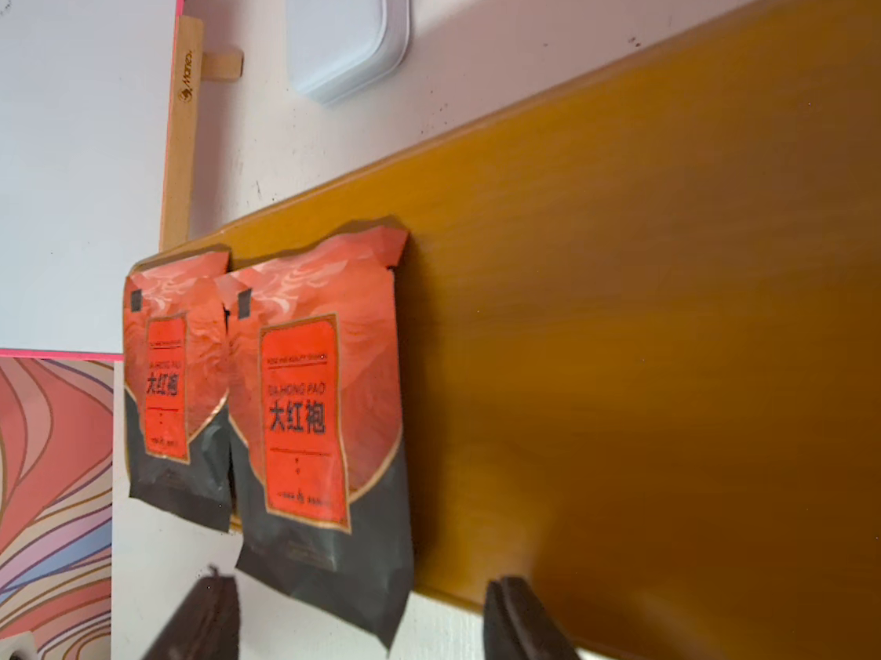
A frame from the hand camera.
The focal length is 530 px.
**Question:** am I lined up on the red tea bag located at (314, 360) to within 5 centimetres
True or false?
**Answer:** True

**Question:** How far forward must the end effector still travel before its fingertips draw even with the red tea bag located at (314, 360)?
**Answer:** 5.4 centimetres

